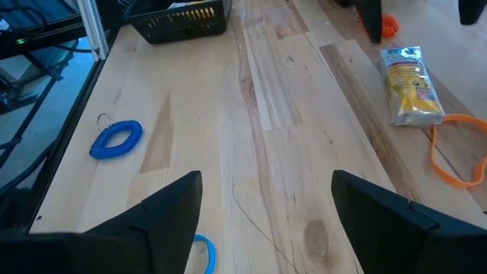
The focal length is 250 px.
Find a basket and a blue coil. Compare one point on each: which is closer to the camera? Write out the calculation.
Basket: pixel (164, 23), depth ~ 35.7 cm
Blue coil: pixel (100, 152), depth ~ 25.7 cm
Comparison: 25.7 < 35.7
Closer to the camera: blue coil
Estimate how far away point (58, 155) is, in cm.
28.0
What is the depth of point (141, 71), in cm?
35.5
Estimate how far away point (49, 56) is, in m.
2.327
